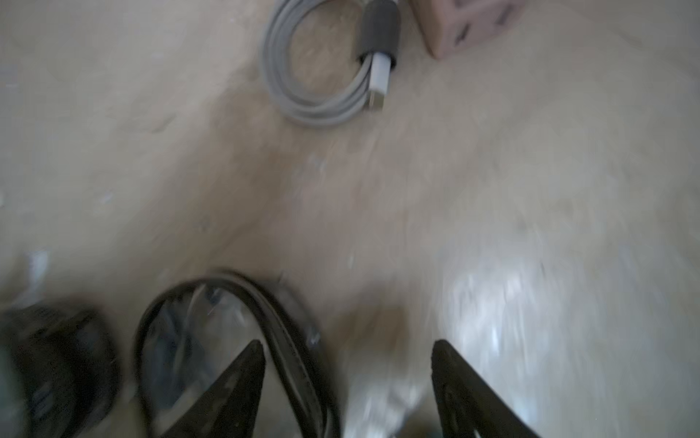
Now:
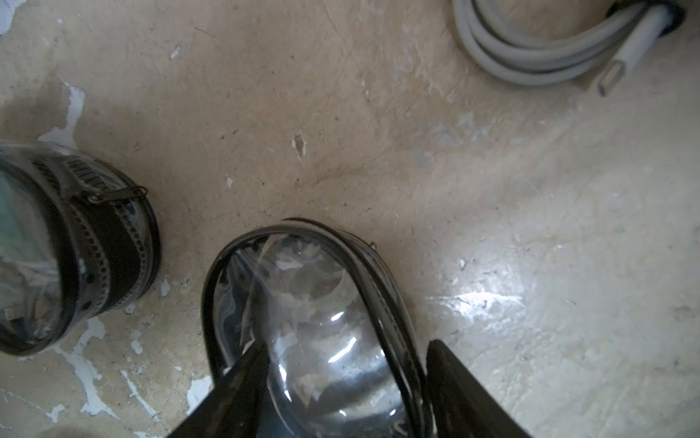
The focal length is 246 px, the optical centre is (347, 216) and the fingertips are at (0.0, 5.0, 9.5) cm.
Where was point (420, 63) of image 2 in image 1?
[269, 137]
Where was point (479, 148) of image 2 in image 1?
[327, 173]
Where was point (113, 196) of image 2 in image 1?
[62, 326]
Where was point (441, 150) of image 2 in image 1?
[303, 186]
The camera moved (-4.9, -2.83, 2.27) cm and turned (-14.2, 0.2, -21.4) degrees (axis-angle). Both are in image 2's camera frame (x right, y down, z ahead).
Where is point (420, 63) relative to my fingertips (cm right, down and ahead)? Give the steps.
Same point in image 1: (269, 137)
Lens distortion: small
Without the rotation = (269, 137) rotated by (14.2, -0.2, 21.4) degrees = (309, 35)
Parallax in x = 309 − 420 = -111 px
Pixels from centre = 309 − 347 = -38 px
Depth = (focal length × move right − pixels from centre × move ahead) / parallax = (246 × (-4.9) − (-38) × 2.27) / (-111) = (-1205.4 − (-86.26)) / (-111) = -1119.14 / (-111) = 10.1 cm
Right of the camera ≈ 3.0 cm
Down from the camera ≈ -5.9 cm
Offset = (right, down, depth) − fingertips = (3.0, -5.9, 10.1) − (0.0, 5.0, 9.5) = (3.0, -10.9, 0.6) cm
Between the fingers? no
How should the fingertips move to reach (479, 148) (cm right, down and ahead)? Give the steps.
Same point in image 1: (327, 173)
Lens distortion: small
Without the rotation = (327, 173) rotated by (14.2, -0.2, 21.4) degrees = (355, 102)
Parallax in x = 355 − 479 = -124 px
Pixels from centre = 355 − 347 = 8 px
Depth = (focal length × move right − pixels from centre × move ahead) / parallax = (246 × (-4.9) − 8 × 2.27) / (-124) = (-1205.4 − 18.16) / (-124) = -1223.56 / (-124) = 9.9 cm
Right of the camera = (x − centre x) × depth / focal length = (479 − 347) × 9.9 / 246 = 5.3 cm
Down from the camera = (y − centre y) × depth / focal length = (148 − 216) × 9.9 / 246 = -2.7 cm
Offset = (right, down, depth) − fingertips = (5.3, -2.7, 9.9) − (0.0, 5.0, 9.5) = (5.3, -7.7, 0.4) cm
Between the fingers? no
